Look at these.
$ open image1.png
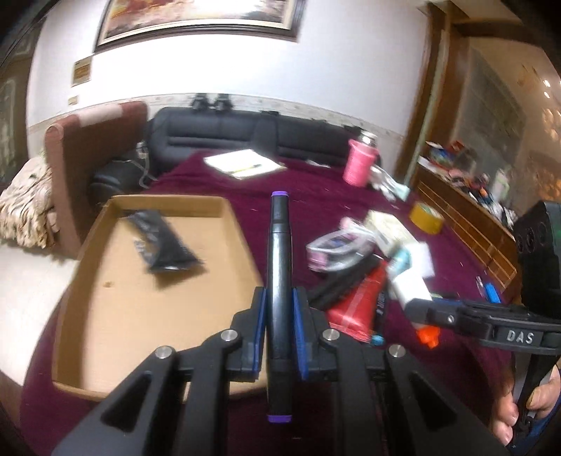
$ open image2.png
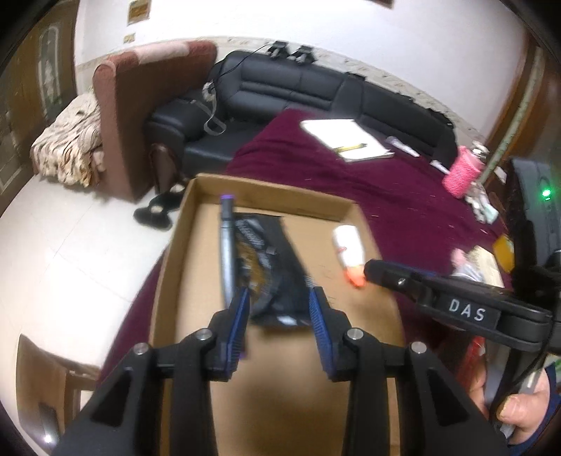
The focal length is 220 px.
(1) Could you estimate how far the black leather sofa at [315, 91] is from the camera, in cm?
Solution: About 111.8 centimeters.
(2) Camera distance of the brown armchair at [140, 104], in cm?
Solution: About 78.4 centimeters.
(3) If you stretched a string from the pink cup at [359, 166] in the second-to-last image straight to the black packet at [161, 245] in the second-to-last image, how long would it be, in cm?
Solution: About 60.9 centimeters.
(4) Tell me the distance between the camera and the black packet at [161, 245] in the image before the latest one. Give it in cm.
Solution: About 21.5 centimeters.
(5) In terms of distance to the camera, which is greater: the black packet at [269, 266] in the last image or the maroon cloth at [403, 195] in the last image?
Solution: The maroon cloth.
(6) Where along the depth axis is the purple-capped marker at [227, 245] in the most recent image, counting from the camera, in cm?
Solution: About 17.6 centimeters.
